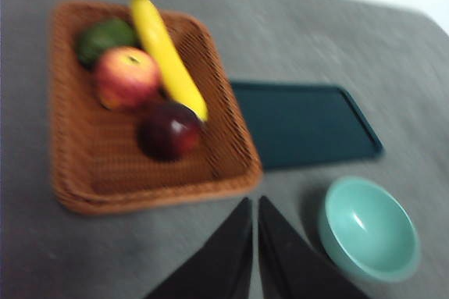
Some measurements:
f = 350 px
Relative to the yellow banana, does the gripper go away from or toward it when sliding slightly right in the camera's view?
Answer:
Away from
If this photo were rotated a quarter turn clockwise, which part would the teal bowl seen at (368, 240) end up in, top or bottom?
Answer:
Bottom
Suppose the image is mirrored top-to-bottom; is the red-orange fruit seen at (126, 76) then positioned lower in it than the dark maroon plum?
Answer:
Yes
